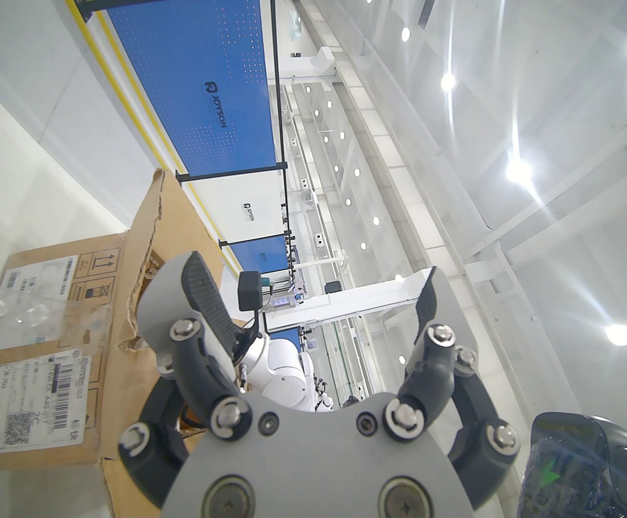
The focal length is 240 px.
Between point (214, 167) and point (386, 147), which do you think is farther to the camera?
point (386, 147)

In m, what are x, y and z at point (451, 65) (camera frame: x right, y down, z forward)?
(2.604, -3.816, 4.349)

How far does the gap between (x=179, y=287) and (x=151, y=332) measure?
0.058 ft

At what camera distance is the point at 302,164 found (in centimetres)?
810.8

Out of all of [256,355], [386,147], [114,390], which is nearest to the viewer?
[114,390]

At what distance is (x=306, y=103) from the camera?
8564 mm

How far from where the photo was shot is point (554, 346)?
371.0 cm

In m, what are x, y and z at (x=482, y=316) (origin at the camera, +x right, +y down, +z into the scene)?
(3.360, 1.183, 4.704)

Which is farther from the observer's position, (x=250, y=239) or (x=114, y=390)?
(x=250, y=239)

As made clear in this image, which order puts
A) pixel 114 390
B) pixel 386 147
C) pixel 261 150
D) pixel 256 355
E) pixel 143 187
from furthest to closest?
pixel 386 147, pixel 261 150, pixel 143 187, pixel 256 355, pixel 114 390

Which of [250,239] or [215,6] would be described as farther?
[250,239]

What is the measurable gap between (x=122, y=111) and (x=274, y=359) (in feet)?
7.241

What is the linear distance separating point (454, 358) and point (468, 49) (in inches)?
239.16

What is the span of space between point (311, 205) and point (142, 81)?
252.44 inches

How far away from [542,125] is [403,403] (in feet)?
16.519

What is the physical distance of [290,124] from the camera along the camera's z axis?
8305 mm

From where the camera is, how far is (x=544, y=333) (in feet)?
12.579

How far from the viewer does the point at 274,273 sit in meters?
4.607

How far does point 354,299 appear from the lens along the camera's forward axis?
5730mm

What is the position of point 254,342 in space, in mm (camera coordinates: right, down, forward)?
(-101, 131, 365)

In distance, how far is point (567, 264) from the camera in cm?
333.5

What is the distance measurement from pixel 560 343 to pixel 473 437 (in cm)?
552.2

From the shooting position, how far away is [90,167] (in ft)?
3.970
